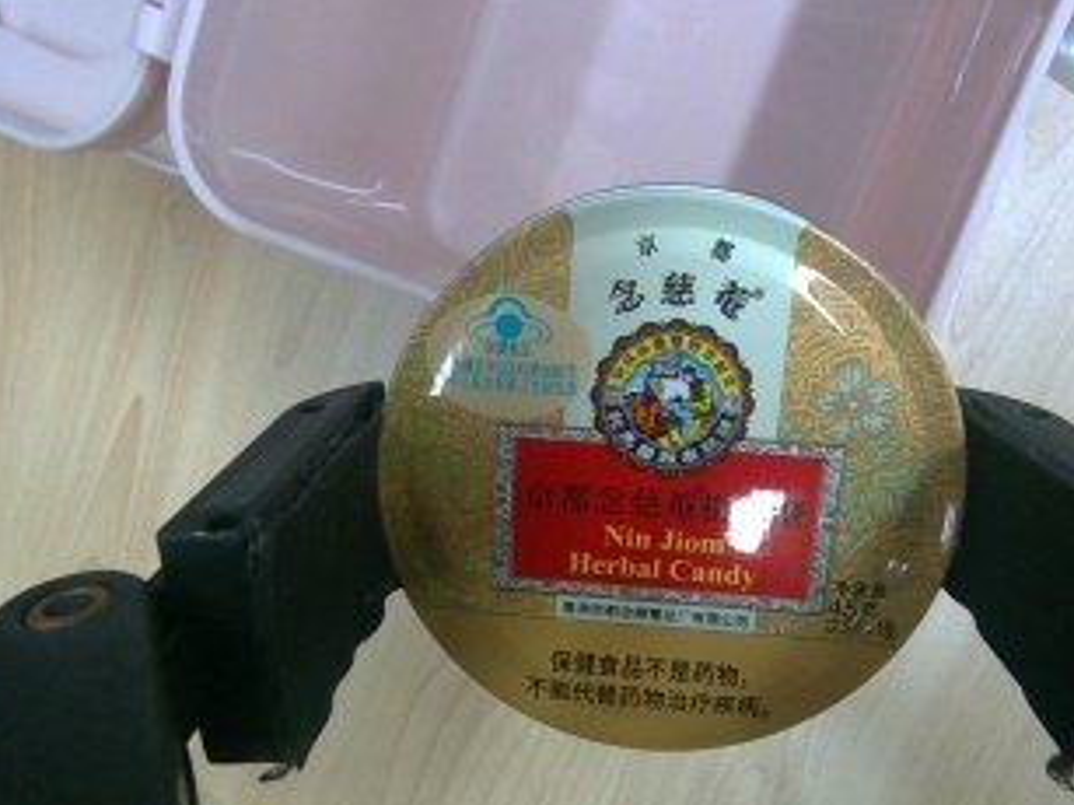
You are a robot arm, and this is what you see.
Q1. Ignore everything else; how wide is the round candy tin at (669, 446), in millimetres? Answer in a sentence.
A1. The width across the round candy tin at (669, 446) works out to 66 millimetres.

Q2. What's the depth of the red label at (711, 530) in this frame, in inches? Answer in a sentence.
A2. Relative to the camera, the red label at (711, 530) sits at a depth of 3.4 inches.

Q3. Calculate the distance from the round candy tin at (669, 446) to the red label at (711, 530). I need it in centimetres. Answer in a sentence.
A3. The estimated distance from the red label at (711, 530) to the round candy tin at (669, 446) is 1.1 centimetres.

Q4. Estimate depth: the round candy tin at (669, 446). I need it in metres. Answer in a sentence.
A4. The round candy tin at (669, 446) sits 0.084 metres from the camera.

